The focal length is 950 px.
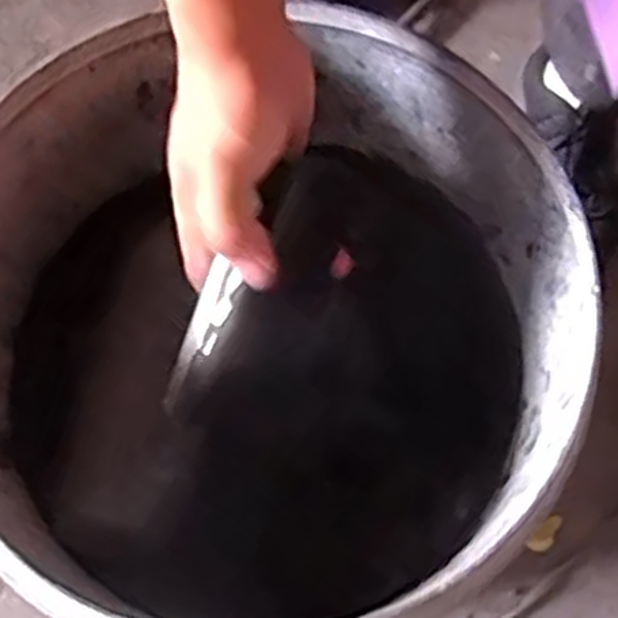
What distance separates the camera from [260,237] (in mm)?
403

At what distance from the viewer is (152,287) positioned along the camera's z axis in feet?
1.89

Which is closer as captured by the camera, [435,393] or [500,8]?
[435,393]

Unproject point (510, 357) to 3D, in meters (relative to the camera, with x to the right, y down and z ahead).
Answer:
(0.126, 0.031, 0.586)

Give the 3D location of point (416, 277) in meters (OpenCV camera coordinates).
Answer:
(0.068, -0.020, 0.596)

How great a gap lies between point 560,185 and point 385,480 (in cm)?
21.7

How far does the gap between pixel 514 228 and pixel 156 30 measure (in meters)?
0.21

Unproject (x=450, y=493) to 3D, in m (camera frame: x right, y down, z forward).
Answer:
(0.084, 0.109, 0.566)

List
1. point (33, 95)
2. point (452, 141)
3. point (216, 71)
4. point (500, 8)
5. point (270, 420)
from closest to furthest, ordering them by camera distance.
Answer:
point (216, 71), point (33, 95), point (452, 141), point (270, 420), point (500, 8)

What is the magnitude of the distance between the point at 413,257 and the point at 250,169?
221 mm

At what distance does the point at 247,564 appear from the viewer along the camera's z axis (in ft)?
1.78

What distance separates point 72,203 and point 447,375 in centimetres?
24.4

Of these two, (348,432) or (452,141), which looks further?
(348,432)

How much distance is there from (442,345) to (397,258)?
62mm

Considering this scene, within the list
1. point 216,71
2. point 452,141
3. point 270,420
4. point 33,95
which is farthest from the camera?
point 270,420

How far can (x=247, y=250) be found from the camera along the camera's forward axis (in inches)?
15.75

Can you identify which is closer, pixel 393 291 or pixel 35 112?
pixel 35 112

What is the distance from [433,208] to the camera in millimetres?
599

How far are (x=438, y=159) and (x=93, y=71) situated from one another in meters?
0.19

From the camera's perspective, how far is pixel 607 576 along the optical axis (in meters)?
0.73

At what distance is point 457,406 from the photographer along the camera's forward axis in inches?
22.90

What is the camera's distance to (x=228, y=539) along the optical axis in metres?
0.55

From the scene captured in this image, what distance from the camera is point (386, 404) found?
0.58m
